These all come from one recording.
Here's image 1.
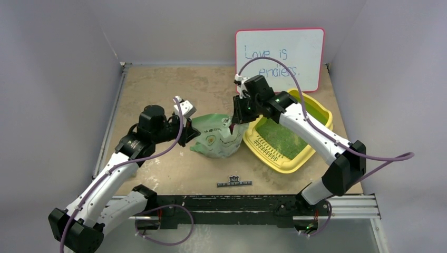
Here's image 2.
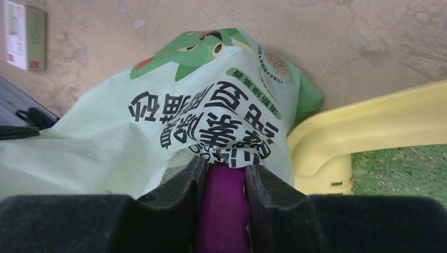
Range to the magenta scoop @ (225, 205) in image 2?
Around 0.101 metres.
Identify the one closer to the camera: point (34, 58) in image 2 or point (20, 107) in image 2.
Point (34, 58) in image 2.
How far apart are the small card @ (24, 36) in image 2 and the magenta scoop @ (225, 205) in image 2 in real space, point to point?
Around 0.502 metres.
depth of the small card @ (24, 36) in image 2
Around 0.396 metres.
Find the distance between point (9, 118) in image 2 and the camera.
Around 0.508 metres.
